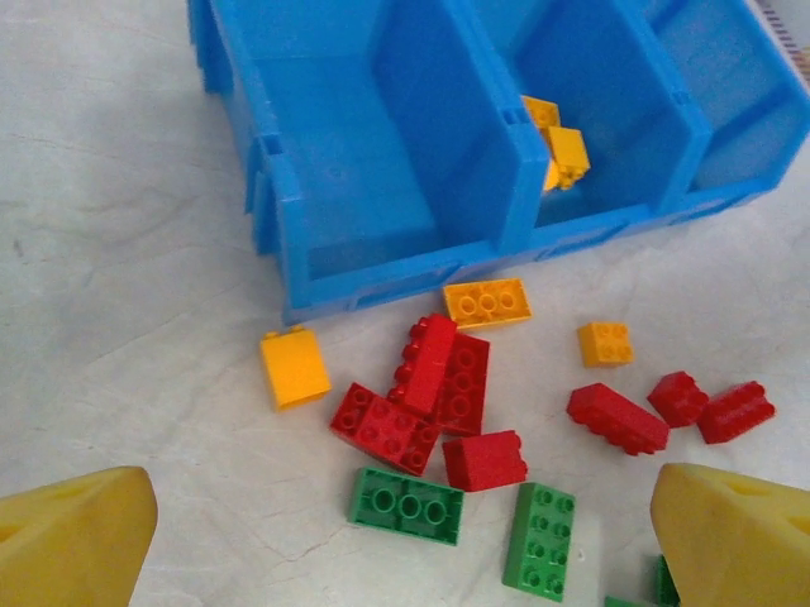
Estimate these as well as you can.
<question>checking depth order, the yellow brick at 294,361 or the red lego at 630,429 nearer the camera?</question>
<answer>Should be the yellow brick.</answer>
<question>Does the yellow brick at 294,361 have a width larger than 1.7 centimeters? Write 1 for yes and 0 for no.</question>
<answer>1</answer>
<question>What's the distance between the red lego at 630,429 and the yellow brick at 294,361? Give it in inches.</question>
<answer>My estimate is 9.2 inches.</answer>
